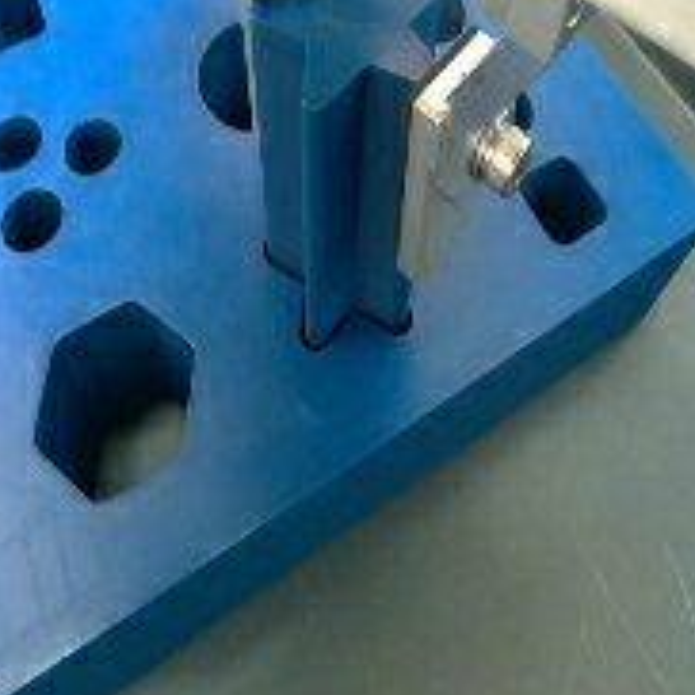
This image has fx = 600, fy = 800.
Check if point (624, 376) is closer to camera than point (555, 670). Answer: no
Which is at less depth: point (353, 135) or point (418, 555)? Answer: point (353, 135)
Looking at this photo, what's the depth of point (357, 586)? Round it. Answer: 19 cm
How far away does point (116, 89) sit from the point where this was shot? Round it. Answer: 20 cm
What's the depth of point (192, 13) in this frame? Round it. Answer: 21 cm
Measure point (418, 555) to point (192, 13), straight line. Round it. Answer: 16 cm
